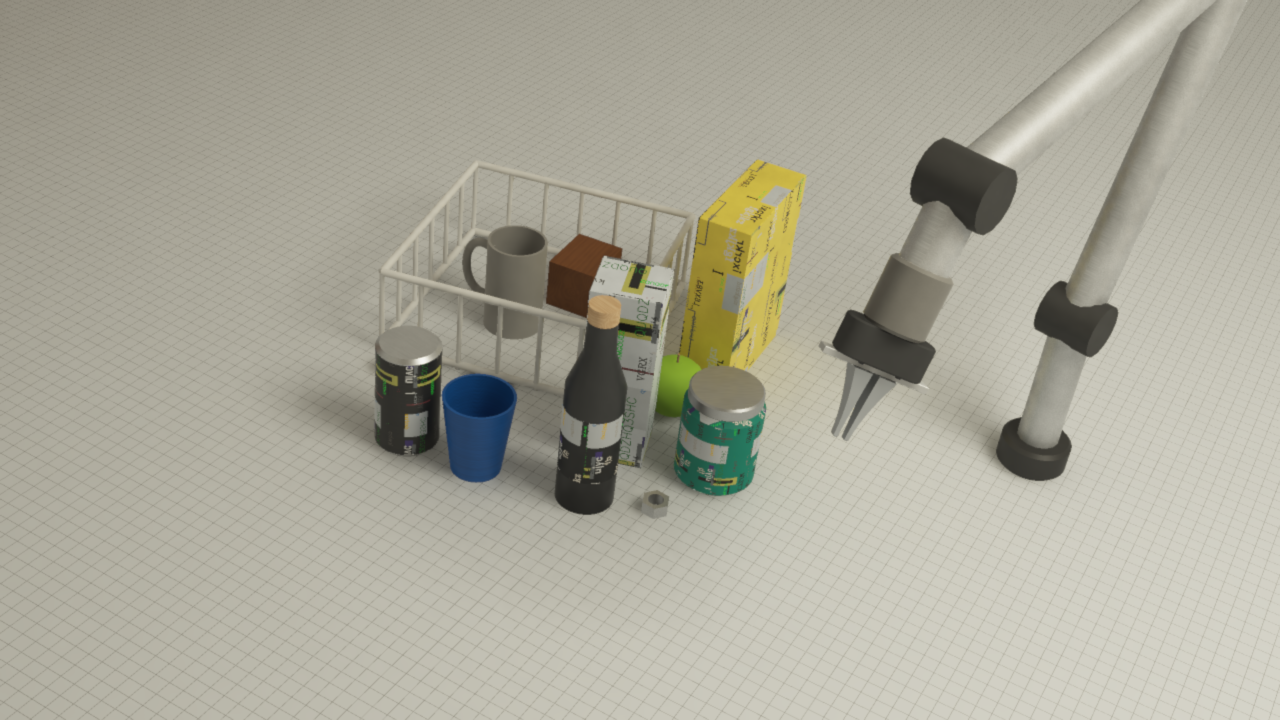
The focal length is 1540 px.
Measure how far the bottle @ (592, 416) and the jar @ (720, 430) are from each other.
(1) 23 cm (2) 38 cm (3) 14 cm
3
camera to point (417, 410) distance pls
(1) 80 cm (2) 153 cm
2
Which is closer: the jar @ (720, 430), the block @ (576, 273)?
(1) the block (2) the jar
2
